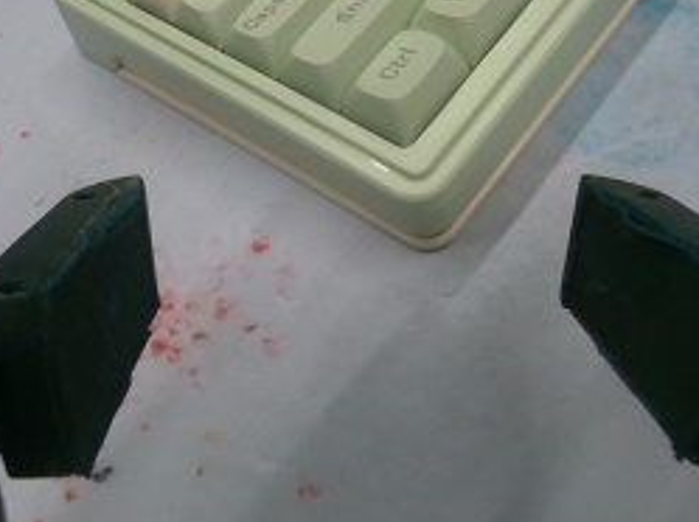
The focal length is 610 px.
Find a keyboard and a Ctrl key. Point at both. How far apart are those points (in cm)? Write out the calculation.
Keyboard: at (374, 46), depth ≈ 13.0 cm
Ctrl key: at (416, 71), depth ≈ 12.1 cm
Gap across the image ≈ 1.1 cm
Depth gap = 13.0 - 12.1 = 0.9 cm
Total distance = √(gap across the image² + depth gap²) = √(1.1² + 0.9²) = 1.4 cm
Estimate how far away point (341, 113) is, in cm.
13.2
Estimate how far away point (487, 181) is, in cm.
13.3
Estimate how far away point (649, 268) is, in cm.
8.5
